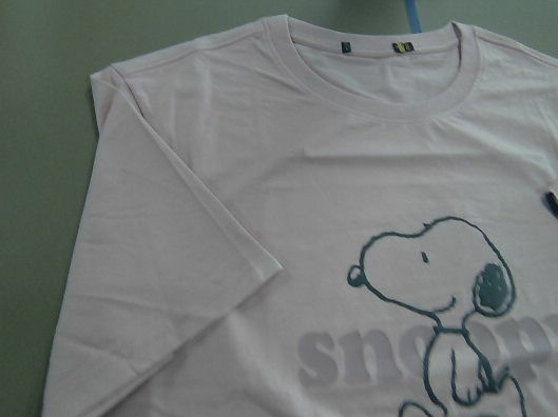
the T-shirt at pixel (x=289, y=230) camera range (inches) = 13.5
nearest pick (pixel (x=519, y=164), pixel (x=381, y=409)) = pixel (x=381, y=409)
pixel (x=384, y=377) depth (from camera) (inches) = 12.2
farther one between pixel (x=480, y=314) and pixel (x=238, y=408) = pixel (x=480, y=314)
